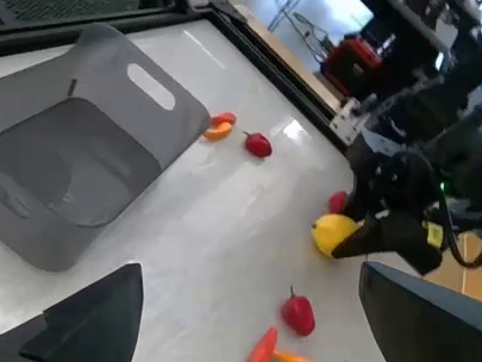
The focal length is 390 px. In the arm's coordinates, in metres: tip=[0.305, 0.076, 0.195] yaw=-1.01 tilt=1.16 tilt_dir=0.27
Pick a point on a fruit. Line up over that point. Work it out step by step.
Fruit: at (333, 232)
Going straight down, the gripper lands: below the image
Offset right in the image ≈ 0.248 m
Offset up in the image ≈ 0.228 m
Image right, in the arm's axes = (cos(yaw), sin(yaw)) = (cos(-1.01), sin(-1.01)) = (0.532, -0.847)
Image up, in the arm's axes = (-sin(yaw), cos(yaw)) = (0.847, 0.532)
Move = offset right × image right + offset up × image up = 0.248 × (0.532, -0.847) + 0.228 × (0.847, 0.532) = (0.325, -0.089) m
New position = tip + move = (0.305, 0.076) + (0.325, -0.089) = (0.630, -0.013) m
Distance to move = √(0.325² + (-0.089)²) = 0.337 m
Lined up already (within 0.02 m)? 0.337 ≥ 0.02, so no
